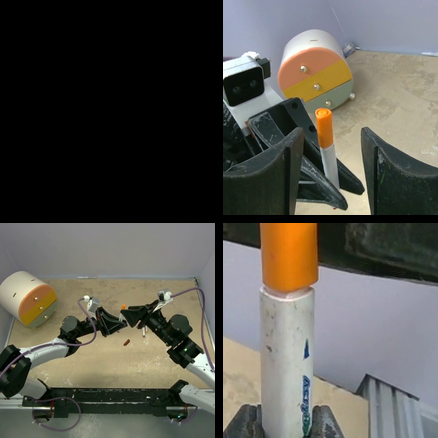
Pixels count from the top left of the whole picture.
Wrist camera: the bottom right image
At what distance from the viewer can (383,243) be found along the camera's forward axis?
0.305 feet

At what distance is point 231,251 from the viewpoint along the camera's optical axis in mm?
682

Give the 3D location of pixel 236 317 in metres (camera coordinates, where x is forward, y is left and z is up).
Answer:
(0.728, 0.148, 0.019)

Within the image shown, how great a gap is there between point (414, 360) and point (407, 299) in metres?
0.107

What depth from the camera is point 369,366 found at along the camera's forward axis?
765mm

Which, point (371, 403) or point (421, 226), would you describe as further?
point (371, 403)

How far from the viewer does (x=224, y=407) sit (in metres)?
0.575

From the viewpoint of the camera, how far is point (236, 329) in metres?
0.737

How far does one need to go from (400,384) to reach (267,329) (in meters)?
0.688

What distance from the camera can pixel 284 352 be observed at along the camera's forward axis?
0.108 metres

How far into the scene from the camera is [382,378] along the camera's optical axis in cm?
77.4

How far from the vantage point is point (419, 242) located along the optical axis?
0.332 ft

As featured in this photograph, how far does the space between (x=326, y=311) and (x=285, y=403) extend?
0.612 m

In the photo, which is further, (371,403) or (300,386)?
(371,403)

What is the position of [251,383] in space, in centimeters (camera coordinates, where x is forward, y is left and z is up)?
(63.8, 10.8, -7.2)

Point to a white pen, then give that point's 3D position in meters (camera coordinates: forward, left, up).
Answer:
[287, 387], at (0.110, 0.010, -0.014)

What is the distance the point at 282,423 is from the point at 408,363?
2.166ft
